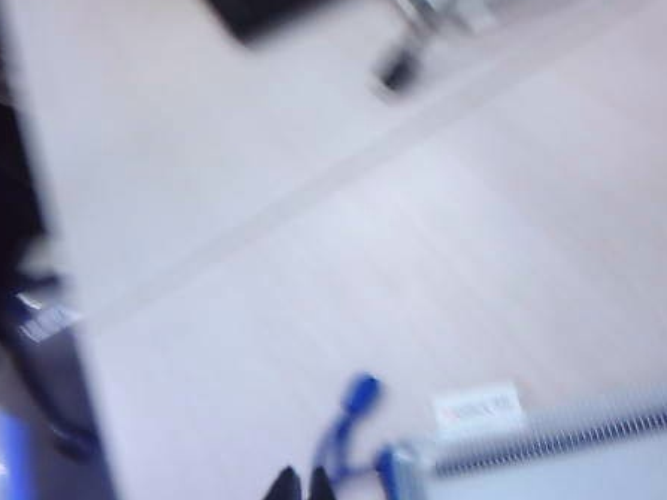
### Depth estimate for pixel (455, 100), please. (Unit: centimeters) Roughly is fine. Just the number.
47

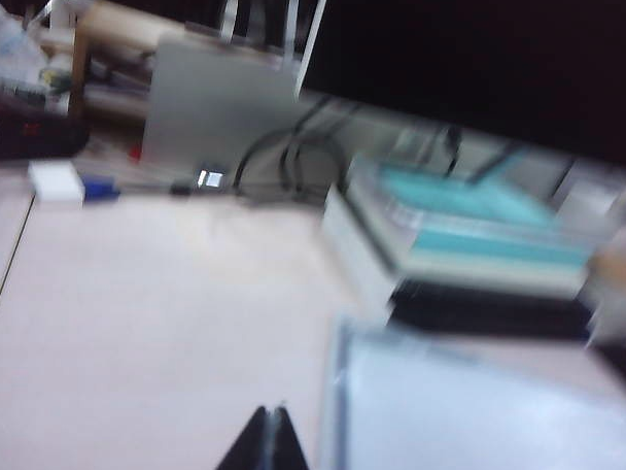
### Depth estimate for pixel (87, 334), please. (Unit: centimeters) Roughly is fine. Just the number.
33

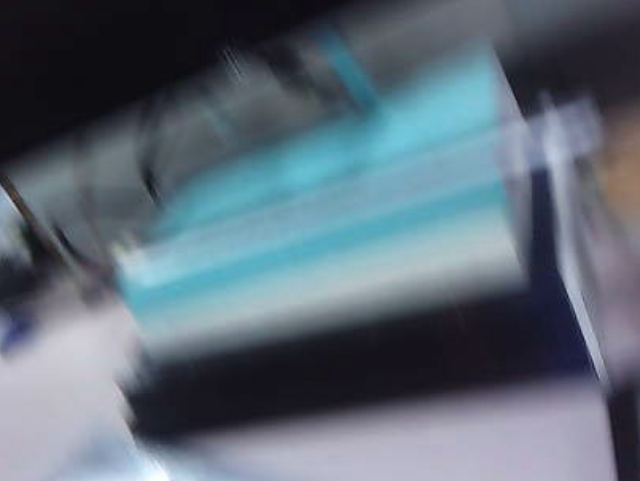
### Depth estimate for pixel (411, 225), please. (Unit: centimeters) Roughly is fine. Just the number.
40

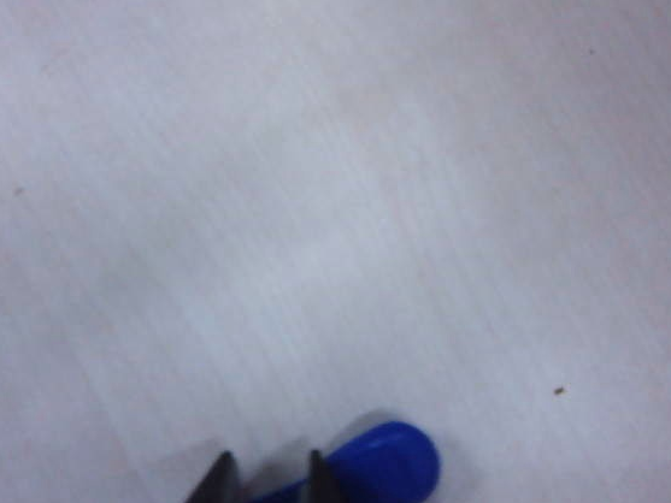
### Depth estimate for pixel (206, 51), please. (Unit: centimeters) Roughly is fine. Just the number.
11

